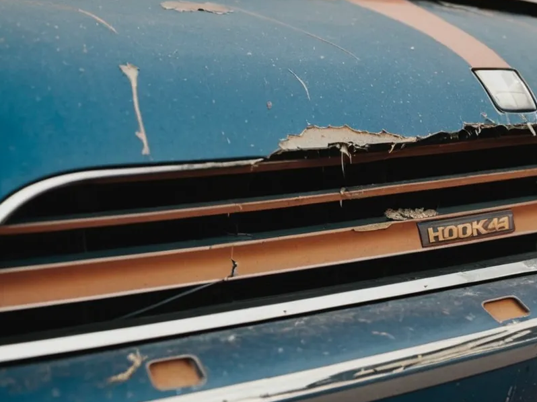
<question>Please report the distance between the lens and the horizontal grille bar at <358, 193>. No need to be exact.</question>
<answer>~130 cm</answer>
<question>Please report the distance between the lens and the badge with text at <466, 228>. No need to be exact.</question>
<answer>~137 cm</answer>
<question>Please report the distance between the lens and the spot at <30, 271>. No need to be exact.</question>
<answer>~114 cm</answer>
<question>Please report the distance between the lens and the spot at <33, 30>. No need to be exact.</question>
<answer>~122 cm</answer>
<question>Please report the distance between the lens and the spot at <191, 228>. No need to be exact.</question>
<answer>~123 cm</answer>
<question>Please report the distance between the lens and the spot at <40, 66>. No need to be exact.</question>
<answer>~118 cm</answer>
